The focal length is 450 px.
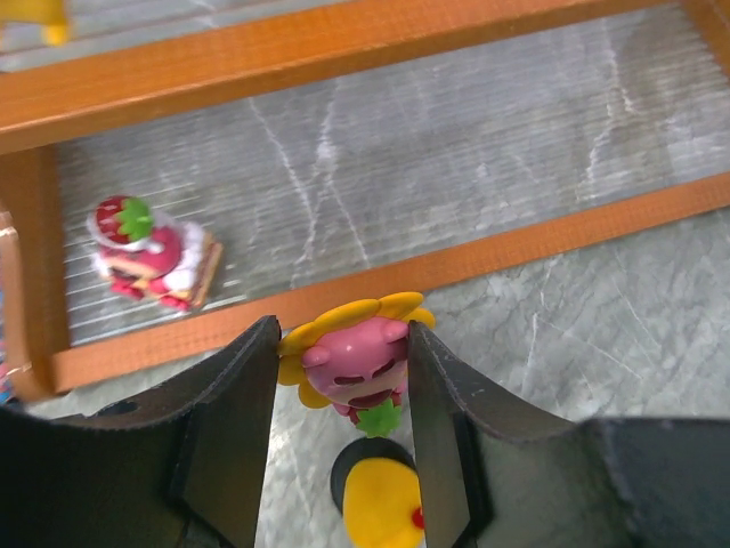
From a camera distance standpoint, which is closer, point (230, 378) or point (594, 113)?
point (230, 378)

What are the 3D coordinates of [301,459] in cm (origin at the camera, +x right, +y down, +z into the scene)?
(-3.4, 9.9, 24.1)

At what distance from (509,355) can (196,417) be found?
0.22 metres

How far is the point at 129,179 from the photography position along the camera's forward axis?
0.951ft

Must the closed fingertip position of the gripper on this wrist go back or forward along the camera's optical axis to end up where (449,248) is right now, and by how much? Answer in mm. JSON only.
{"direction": "forward", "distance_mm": 105}

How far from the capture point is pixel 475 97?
0.31 meters

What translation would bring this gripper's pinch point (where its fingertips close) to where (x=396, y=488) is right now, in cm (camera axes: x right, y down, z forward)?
(2.0, 7.1, 3.8)

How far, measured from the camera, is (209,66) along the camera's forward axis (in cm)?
12.4

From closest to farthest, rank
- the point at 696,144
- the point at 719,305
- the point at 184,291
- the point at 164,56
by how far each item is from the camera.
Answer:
the point at 164,56
the point at 184,291
the point at 719,305
the point at 696,144

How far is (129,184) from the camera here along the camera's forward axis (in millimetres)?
289

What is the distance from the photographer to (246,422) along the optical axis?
0.10 m

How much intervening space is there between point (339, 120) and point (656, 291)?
0.23m

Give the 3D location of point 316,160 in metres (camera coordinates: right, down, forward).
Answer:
(-0.031, -0.077, 0.295)

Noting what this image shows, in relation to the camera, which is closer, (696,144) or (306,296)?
(306,296)

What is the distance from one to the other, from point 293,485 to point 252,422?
0.15 m

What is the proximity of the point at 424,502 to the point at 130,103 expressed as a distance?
12.8 cm

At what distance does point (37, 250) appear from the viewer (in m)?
0.25

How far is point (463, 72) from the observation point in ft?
1.04

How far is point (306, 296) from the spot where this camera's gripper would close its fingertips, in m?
0.10

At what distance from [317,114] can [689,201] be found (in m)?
0.24

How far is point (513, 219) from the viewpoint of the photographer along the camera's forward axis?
28.4cm

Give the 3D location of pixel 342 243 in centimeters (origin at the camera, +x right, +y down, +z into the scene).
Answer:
(-1.3, -2.1, 27.8)

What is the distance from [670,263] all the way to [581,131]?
0.10 m

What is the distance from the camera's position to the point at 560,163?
0.30 meters

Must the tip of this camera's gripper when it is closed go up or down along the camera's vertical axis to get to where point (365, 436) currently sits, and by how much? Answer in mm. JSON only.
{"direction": "down", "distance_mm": 70}

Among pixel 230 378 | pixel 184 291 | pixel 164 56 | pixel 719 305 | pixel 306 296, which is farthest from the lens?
pixel 719 305

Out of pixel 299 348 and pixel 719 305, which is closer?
pixel 299 348
